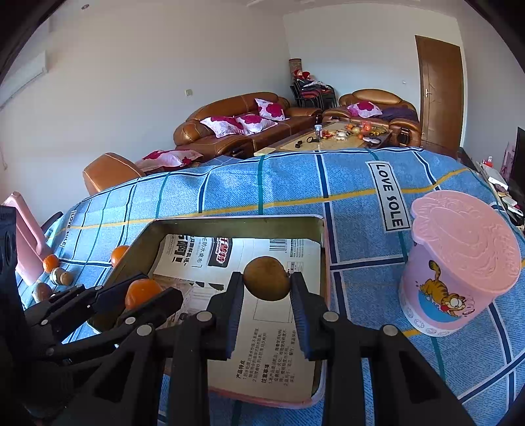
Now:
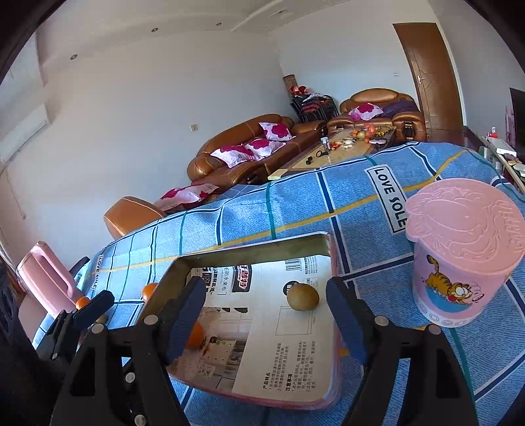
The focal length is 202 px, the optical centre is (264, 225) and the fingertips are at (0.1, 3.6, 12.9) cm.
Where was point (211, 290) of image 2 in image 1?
[185, 261]
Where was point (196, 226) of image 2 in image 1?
[177, 189]
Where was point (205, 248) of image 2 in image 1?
[184, 214]
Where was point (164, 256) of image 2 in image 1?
[139, 217]
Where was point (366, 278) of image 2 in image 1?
[354, 271]
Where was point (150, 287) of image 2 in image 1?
[120, 249]
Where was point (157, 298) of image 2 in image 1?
[127, 263]
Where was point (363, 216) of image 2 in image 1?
[358, 207]
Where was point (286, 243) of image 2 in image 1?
[274, 220]
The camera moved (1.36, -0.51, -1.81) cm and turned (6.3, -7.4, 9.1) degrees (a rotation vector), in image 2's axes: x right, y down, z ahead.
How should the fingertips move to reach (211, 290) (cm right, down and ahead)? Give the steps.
Same point in image 1: (185, 261)
Lens distortion: small
Corrected for the turn = (185, 261) rotated by (-6.3, 7.4, -9.1) degrees = (220, 293)
Disparity in x = 220 - 211 = 9 px, too small to triangulate
Depth ~ 24.0 cm
Right of the camera ~ -6.7 cm
Down from the camera ~ 8.2 cm
Offset = (right, down, depth) - fingertips = (-6.7, 8.2, 24.0) - (0.1, 3.6, 12.9) = (-6.8, 4.6, 11.1) cm
Between the fingers? no
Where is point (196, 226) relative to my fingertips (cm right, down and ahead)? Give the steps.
Same point in image 1: (177, 189)
Lens distortion: small
Corrected for the turn = (177, 189) rotated by (-6.3, 7.4, -9.1) degrees = (204, 224)
Disparity in x = 204 - 196 = 8 px, too small to triangulate
Depth ~ 30.9 cm
Right of the camera ~ -10.9 cm
Down from the camera ~ 0.1 cm
Offset = (right, down, depth) - fingertips = (-10.9, 0.1, 30.9) - (0.1, 3.6, 12.9) = (-11.0, -3.5, 18.0) cm
Between the fingers? no
